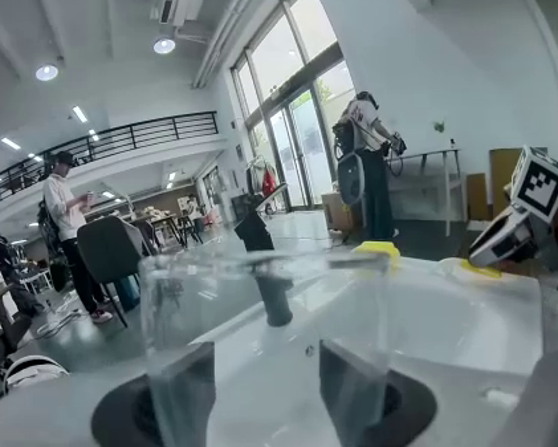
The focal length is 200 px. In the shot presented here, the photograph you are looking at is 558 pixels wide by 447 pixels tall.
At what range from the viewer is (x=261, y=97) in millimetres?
4376

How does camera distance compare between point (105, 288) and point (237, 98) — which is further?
point (237, 98)

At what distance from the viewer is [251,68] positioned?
13.812 feet

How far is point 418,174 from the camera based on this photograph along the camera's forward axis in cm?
201.1

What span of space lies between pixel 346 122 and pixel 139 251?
1831 mm

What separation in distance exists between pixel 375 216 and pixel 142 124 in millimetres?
6055

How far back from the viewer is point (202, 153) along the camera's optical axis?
574.8 cm

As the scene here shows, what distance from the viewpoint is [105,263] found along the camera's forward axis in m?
1.02

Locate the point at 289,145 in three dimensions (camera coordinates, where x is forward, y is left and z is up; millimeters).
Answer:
(4220, -240, 1691)

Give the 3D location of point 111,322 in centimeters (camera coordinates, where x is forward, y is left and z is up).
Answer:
(124.6, 142.1, -82.3)

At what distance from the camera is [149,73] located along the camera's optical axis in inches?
176.18

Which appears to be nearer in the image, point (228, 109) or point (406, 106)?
point (406, 106)

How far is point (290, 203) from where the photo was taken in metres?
4.80

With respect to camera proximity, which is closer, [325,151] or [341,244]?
[341,244]

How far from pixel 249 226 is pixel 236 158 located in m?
5.81

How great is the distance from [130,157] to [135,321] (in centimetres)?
489.0

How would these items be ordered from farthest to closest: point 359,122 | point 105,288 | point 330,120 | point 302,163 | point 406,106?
1. point 302,163
2. point 330,120
3. point 406,106
4. point 359,122
5. point 105,288

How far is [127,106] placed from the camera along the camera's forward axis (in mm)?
4358

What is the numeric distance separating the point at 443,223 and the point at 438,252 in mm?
784

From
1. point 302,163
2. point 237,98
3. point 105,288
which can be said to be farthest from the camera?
point 237,98

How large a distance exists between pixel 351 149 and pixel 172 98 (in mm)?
5919

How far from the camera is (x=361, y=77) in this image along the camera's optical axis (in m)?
2.23

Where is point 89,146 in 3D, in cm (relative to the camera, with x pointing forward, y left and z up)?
(392.5, 496.9, 221.3)
